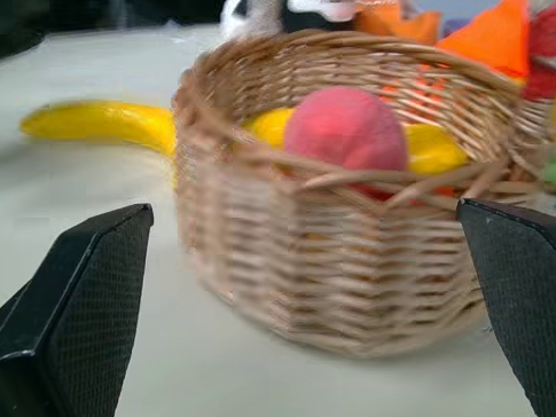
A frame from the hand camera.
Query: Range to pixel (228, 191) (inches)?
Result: 8 inches
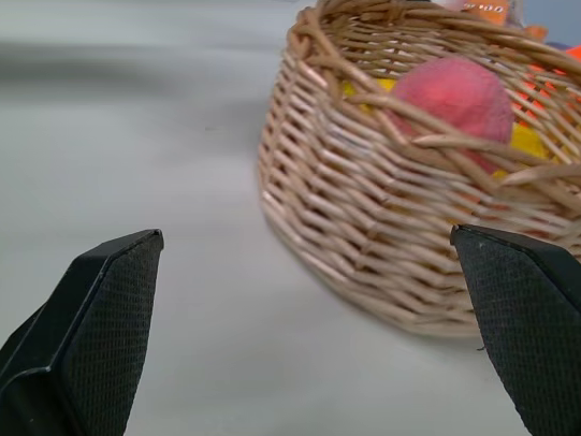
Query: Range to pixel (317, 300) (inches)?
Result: 8 inches
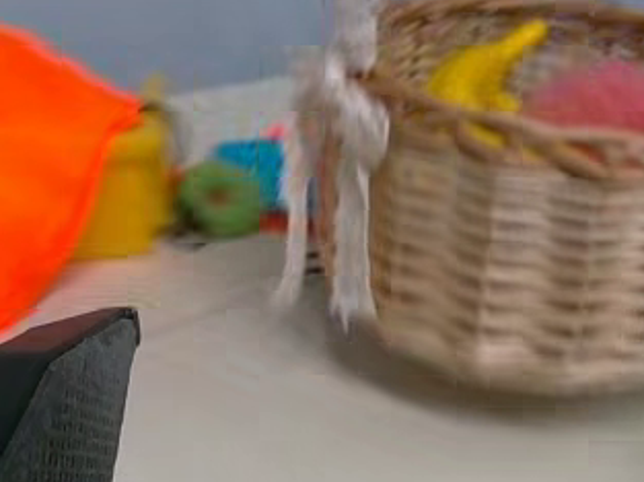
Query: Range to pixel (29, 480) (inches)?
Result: 3 inches
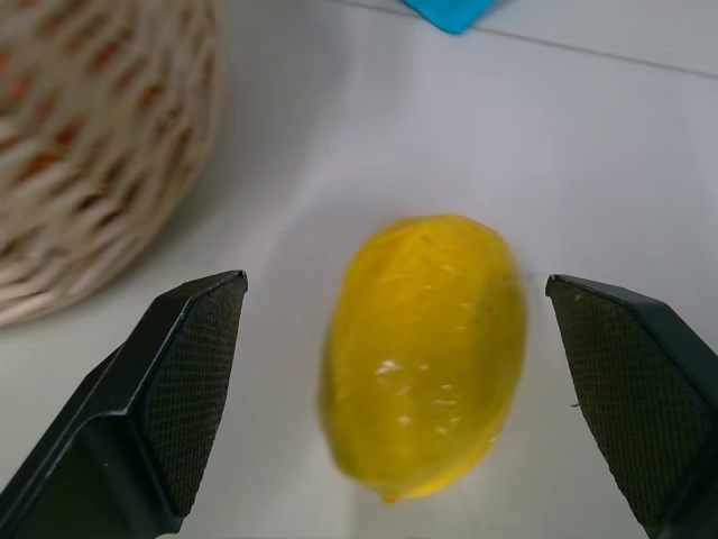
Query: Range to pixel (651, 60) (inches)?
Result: 8 inches
